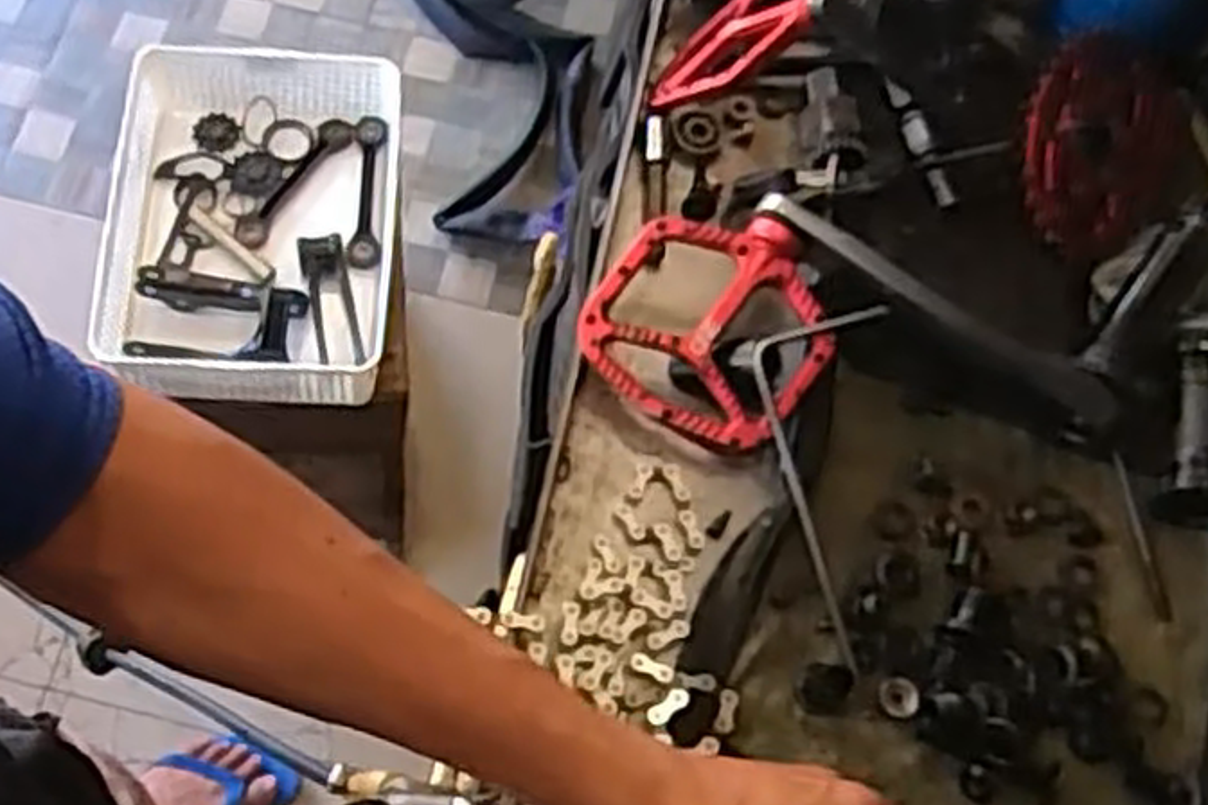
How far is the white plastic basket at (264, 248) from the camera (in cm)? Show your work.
Edges: (245, 49), (245, 403)
Actual size ≈ 32.9 cm
Size in pixels = 403 - 49 = 354 px
Focal length ≈ 1300 px
Distance = focal length × actual size / size in pixels = 1300 × 32.9 / 354 = 120.8 cm
